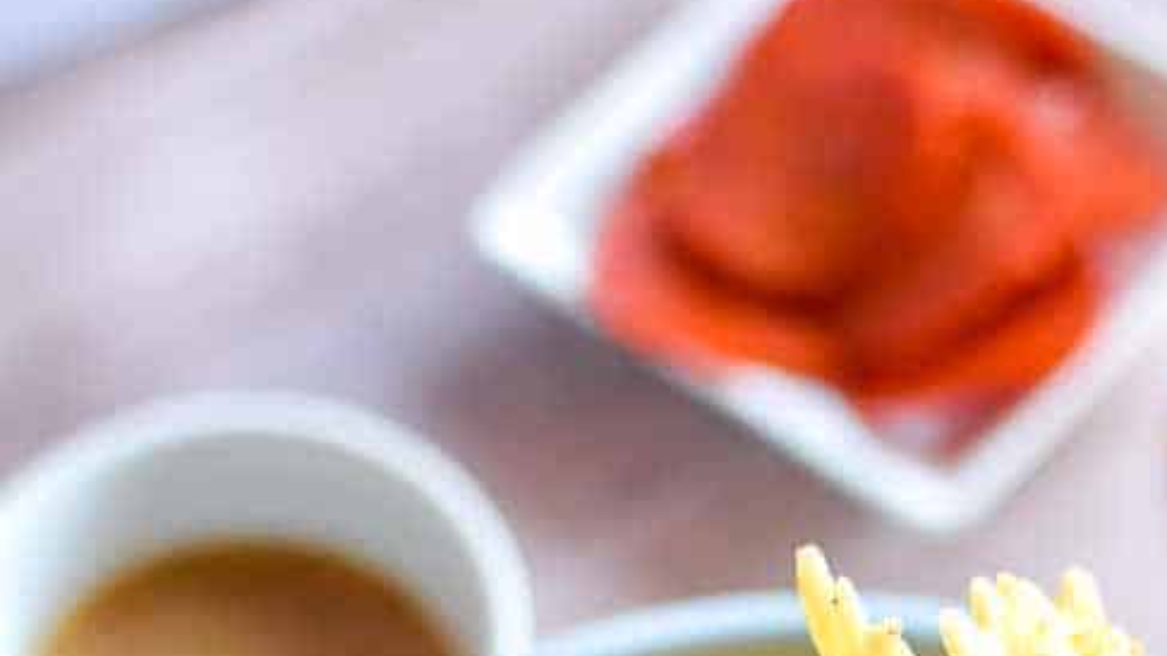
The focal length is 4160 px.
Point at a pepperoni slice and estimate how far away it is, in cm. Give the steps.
Location: (815, 152)
Edge pixels: (708, 264), (904, 46)
Apparent span = sqrt((904 - 708)^2 + (264 - 46)^2) = 293 px
Physical span ≈ 3.7 cm
Depth = focal length * physical span / apparent span = 4160 * 3.7 / 293 = 52.5 cm
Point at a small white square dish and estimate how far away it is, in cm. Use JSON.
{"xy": [818, 417], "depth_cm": 51.6}
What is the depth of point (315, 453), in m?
0.490
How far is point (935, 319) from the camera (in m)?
0.518
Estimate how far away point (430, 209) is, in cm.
55.8
